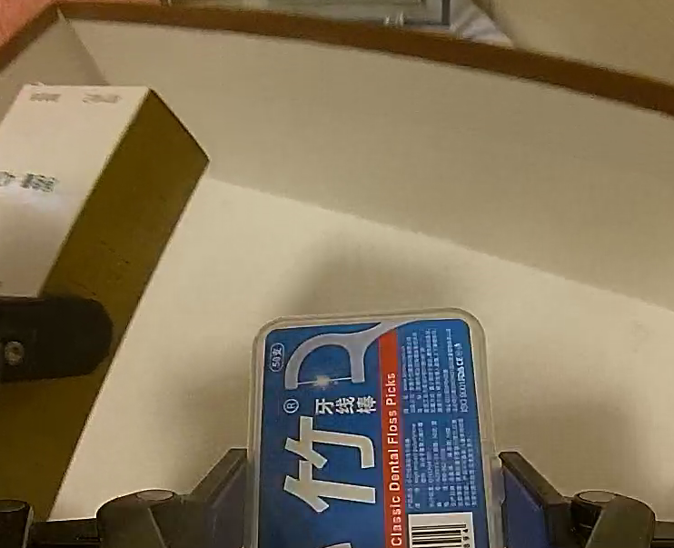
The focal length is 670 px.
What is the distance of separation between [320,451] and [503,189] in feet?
0.560

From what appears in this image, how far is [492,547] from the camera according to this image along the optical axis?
4.50 inches

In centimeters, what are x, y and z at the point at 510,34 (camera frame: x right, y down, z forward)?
(11.2, -15.8, 41.8)

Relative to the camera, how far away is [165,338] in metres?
0.310

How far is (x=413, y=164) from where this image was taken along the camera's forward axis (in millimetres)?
283

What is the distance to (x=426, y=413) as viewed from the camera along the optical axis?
0.129 m

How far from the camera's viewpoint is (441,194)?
0.290 metres

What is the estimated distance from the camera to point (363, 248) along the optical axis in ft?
1.062

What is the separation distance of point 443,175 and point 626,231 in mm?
78

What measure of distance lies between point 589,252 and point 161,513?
0.224 metres

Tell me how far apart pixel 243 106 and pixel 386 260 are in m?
0.097

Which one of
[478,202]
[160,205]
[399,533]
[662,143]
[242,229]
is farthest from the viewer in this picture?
[242,229]

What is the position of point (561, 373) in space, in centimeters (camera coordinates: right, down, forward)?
(9.2, 4.0, 26.8)

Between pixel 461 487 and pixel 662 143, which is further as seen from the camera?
pixel 662 143

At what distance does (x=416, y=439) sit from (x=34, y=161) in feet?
0.400

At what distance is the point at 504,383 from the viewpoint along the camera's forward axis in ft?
0.886

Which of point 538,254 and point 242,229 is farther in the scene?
point 242,229

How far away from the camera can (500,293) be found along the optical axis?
0.295 m

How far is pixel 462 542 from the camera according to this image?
4.54 inches

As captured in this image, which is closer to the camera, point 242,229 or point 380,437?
point 380,437

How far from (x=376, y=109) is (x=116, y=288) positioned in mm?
139

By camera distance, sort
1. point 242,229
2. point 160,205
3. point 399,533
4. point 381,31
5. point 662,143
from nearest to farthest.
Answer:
point 399,533 → point 160,205 → point 662,143 → point 381,31 → point 242,229

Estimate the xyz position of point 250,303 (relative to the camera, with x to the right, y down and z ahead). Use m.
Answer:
(-0.040, 0.013, 0.316)
